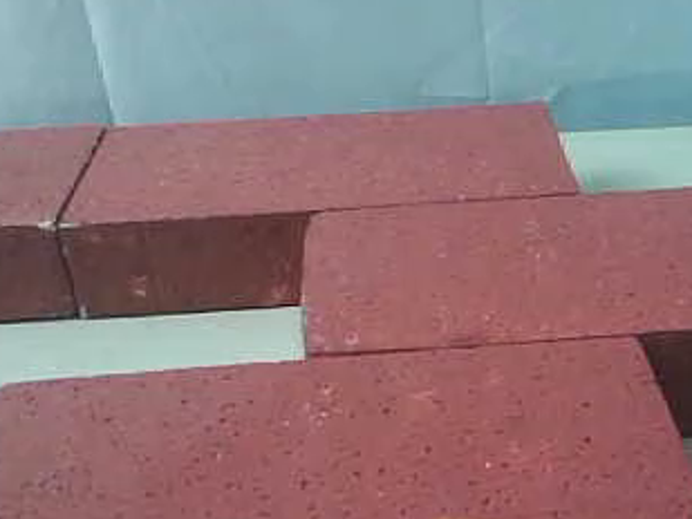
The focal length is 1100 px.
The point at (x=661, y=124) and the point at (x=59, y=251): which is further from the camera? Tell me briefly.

The point at (x=661, y=124), by depth.

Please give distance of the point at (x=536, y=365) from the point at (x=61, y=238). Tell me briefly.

9.3 inches

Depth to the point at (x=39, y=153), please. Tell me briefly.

Roughly 22.8 inches from the viewpoint.

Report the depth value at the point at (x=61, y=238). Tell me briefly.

I'd estimate 20.0 inches.

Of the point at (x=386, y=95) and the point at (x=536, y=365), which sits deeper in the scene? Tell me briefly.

Farther: the point at (x=386, y=95)

